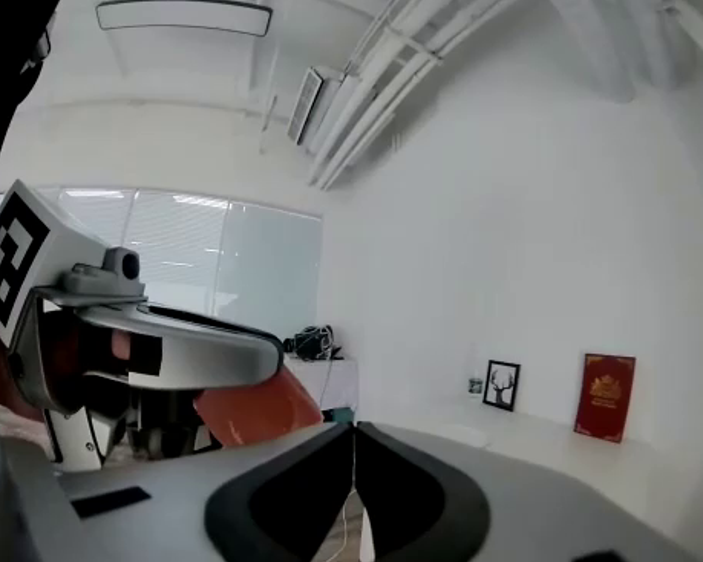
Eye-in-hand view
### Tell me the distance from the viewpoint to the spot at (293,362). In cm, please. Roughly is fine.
Around 197 centimetres.

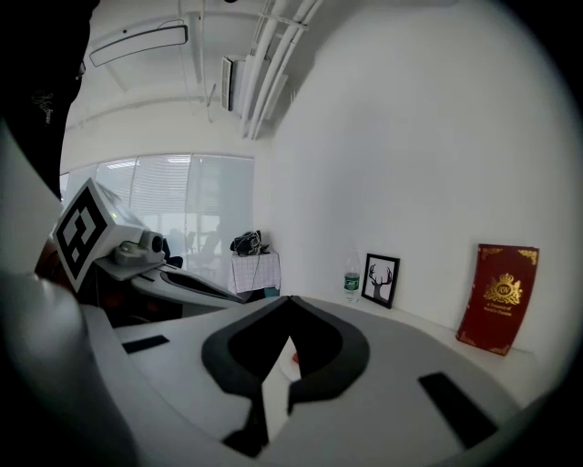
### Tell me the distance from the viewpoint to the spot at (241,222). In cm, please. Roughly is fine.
Around 221 centimetres.

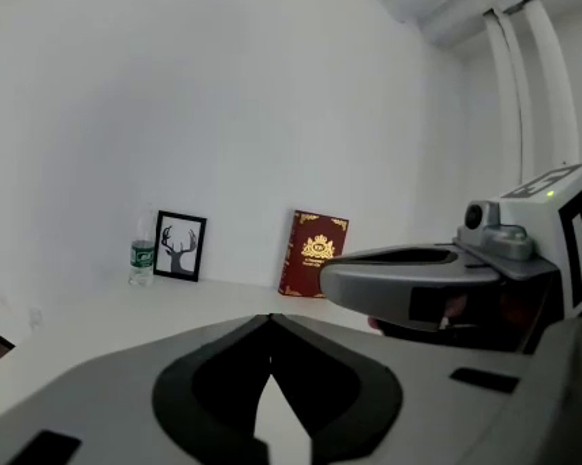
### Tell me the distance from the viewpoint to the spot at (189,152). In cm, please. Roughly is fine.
Around 52 centimetres.

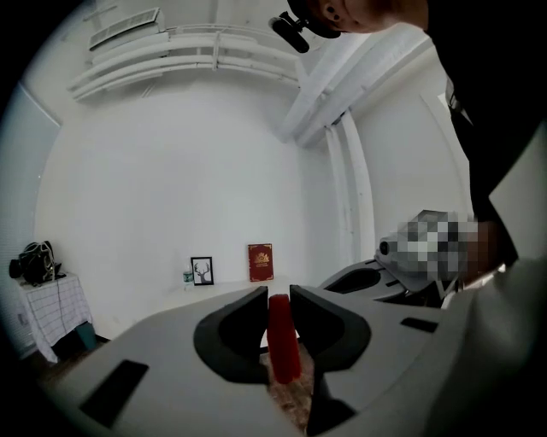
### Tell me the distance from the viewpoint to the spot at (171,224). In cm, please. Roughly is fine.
Around 76 centimetres.

